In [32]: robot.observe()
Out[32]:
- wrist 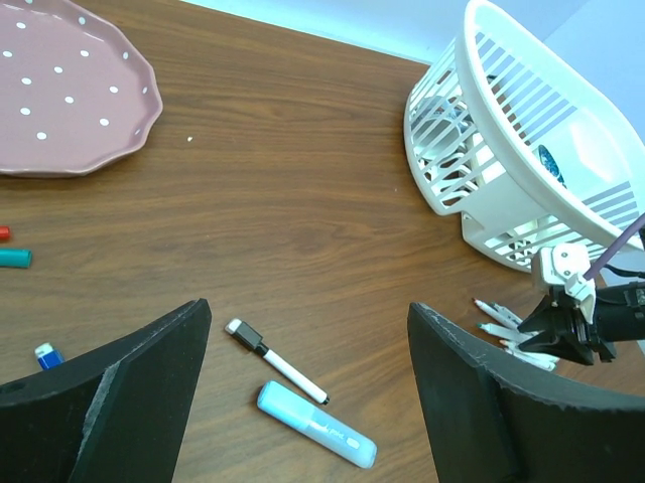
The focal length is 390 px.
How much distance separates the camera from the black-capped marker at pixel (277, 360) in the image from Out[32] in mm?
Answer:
roughly 337 mm
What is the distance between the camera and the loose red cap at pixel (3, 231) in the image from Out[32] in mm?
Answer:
roughly 273 mm
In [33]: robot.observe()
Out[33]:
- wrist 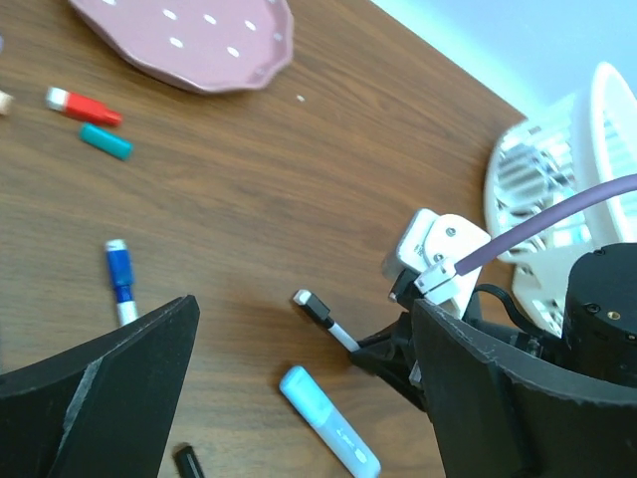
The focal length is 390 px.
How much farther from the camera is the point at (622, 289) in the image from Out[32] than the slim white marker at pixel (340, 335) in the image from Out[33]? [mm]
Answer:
61 mm
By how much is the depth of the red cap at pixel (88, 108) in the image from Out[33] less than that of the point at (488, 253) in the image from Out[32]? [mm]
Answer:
288 mm
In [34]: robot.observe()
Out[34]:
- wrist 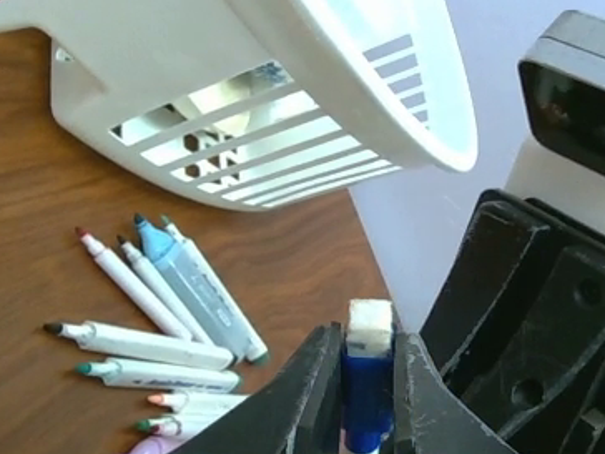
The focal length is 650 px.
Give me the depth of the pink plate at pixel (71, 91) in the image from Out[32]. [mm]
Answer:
roughly 343 mm
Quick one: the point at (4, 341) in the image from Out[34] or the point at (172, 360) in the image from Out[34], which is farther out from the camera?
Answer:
the point at (172, 360) in the image from Out[34]
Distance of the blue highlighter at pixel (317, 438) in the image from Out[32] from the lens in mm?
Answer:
roughly 321 mm
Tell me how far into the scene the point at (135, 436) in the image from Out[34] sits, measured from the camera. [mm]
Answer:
roughly 316 mm
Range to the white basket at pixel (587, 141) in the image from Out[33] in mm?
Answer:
roughly 413 mm
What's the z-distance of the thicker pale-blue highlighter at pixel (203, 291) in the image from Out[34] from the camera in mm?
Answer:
roughly 379 mm
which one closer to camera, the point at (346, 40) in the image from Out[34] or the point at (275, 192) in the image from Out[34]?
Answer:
the point at (346, 40) in the image from Out[34]
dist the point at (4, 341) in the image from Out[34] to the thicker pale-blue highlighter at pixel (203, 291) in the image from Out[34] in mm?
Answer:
roughly 120 mm
